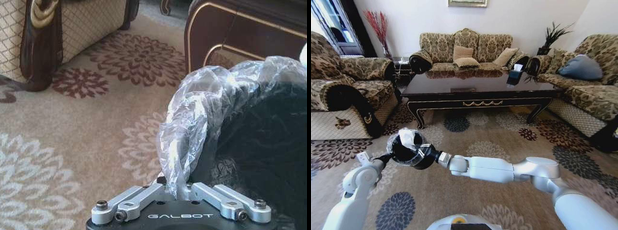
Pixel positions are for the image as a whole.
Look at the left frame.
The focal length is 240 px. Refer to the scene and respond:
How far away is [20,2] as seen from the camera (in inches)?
25.61

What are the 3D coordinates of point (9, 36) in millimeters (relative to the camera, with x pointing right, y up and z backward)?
(-400, 218, -679)

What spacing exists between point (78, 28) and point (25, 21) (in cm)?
28.1

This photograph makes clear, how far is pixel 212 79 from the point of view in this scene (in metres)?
0.212

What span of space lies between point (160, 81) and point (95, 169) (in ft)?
1.890

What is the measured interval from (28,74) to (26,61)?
4.3 centimetres

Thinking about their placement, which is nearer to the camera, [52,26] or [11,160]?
[11,160]

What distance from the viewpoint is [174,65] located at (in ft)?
4.124

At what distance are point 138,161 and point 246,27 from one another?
0.479m

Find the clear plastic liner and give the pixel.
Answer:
(207, 108)

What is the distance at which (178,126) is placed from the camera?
18.5 cm

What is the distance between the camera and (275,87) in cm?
22.1

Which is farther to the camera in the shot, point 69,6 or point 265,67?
point 69,6

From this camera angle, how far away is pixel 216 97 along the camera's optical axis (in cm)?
19.8

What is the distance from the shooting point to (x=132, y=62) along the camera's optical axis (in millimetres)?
1183

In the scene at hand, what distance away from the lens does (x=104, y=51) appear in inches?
47.23

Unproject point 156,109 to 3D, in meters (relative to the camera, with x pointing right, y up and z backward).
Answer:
(0.014, 0.019, -0.917)

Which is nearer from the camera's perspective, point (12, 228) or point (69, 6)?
point (12, 228)
